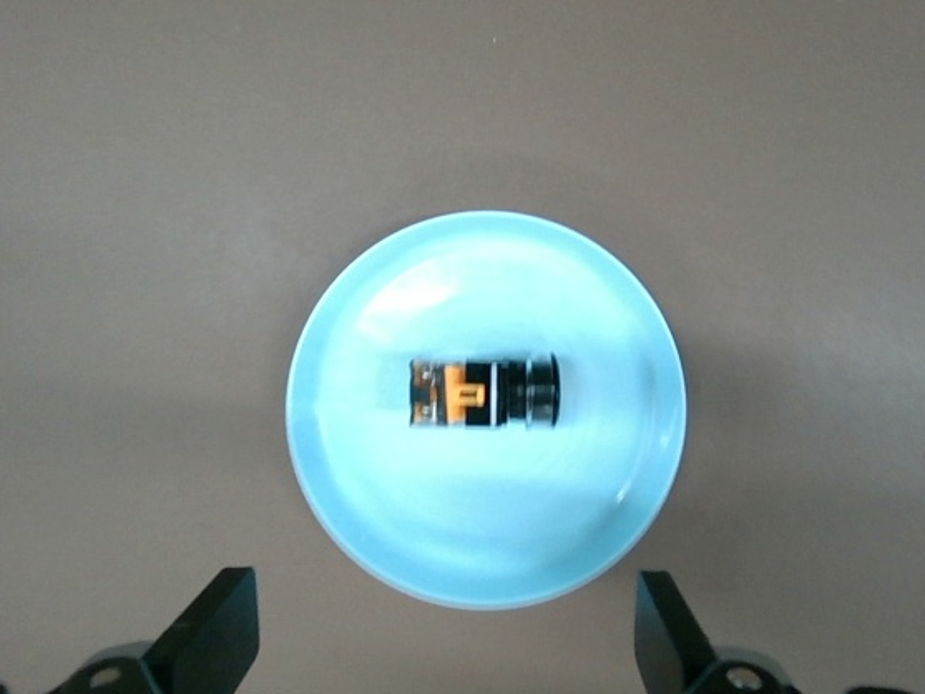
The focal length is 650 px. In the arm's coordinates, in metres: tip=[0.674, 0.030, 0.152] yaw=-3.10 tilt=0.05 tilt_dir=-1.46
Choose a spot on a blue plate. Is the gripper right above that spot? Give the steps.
Blue plate: at (469, 517)
Spot straight below the gripper: (467, 479)
Error right in the picture ~ 0.000 m
Error up in the picture ~ -0.019 m
Picture right, in the arm's axes = (cos(yaw), sin(yaw)) = (cos(-3.10), sin(-3.10)) = (-0.999, -0.042)
Picture up, in the arm's axes = (-sin(yaw), cos(yaw)) = (0.042, -0.999)
Move = error right * picture right + error up * picture up = 0.000 * (-0.999, -0.042) + (-0.019) * (0.042, -0.999) = (-0.001, 0.019) m
New position = tip + move = (0.674, 0.030) + (-0.001, 0.019) = (0.673, 0.049) m
Distance to move = sqrt((-0.001)**2 + 0.019**2) = 0.019 m
Lined up (within 0.02 m)? 0.019 < 0.02, so yes
